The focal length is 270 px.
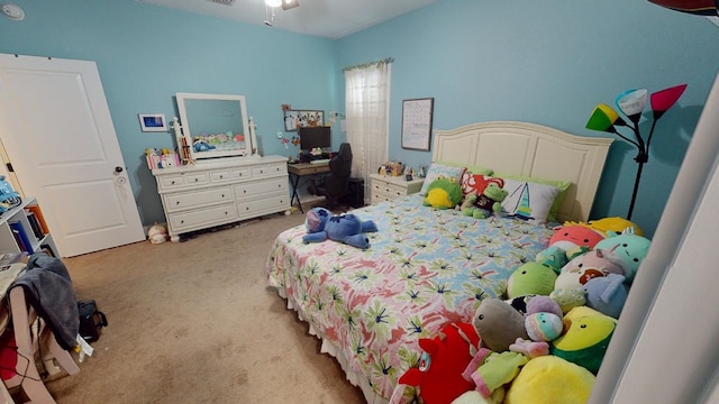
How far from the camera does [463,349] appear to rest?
1079mm

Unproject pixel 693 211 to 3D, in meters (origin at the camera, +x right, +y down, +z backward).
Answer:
(0.28, 0.01, -0.23)

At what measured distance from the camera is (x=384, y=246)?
1.85 m

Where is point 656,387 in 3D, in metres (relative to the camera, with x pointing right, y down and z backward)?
(0.29, 0.18, -0.26)

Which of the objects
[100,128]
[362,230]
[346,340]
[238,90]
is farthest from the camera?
[238,90]

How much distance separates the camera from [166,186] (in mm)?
3084

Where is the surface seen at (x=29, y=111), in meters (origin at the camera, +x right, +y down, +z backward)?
(-3.06, -0.84, -2.52)

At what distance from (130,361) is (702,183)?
2477 millimetres

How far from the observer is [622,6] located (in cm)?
189

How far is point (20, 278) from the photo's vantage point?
4.12 feet

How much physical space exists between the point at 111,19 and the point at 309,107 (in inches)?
93.5

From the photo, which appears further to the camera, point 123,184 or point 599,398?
point 123,184

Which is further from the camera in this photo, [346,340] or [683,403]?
[346,340]

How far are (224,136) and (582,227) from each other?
3935 mm

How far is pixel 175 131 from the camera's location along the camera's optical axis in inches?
131

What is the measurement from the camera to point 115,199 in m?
3.02

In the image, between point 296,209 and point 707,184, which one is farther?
point 296,209

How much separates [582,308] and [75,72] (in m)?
4.28

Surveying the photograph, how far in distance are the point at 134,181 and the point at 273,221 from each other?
66.0 inches

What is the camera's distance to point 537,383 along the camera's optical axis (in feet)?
2.75

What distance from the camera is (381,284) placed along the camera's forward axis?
147cm

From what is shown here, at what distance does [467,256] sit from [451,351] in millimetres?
760

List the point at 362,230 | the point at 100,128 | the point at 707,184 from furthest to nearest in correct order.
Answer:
the point at 100,128 > the point at 362,230 > the point at 707,184
